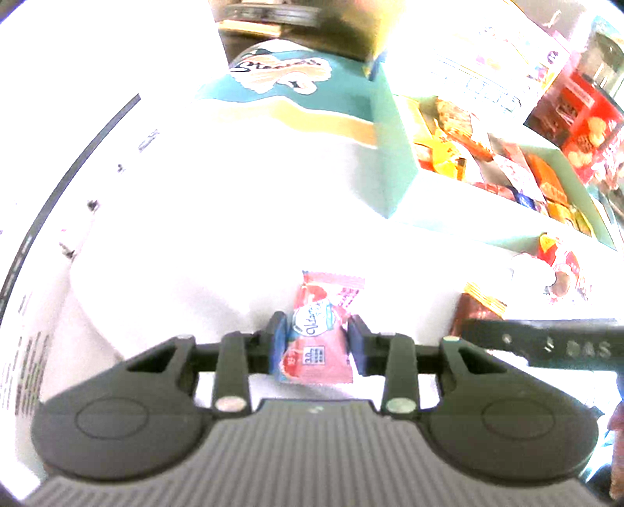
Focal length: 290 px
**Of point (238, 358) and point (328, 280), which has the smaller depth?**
It's point (238, 358).

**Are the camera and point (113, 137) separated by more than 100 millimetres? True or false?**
true

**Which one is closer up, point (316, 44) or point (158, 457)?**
Closer: point (158, 457)

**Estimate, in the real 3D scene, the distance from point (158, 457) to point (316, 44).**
The distance is about 587 millimetres.

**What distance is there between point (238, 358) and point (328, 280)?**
I get 86 millimetres.

